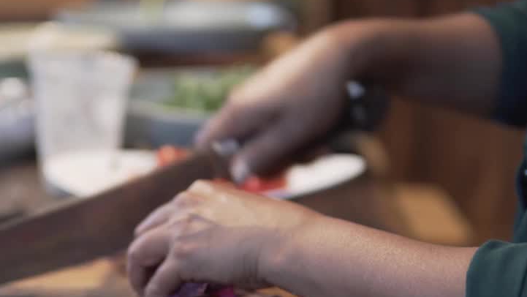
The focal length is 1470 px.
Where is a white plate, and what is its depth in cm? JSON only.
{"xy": [144, 162], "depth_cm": 124.0}
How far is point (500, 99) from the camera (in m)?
1.138
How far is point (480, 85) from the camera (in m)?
1.142
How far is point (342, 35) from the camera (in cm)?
112.9
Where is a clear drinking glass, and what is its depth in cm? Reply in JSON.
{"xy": [78, 102], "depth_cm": 126.8}
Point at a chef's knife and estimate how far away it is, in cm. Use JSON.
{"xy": [80, 222], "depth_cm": 100.5}
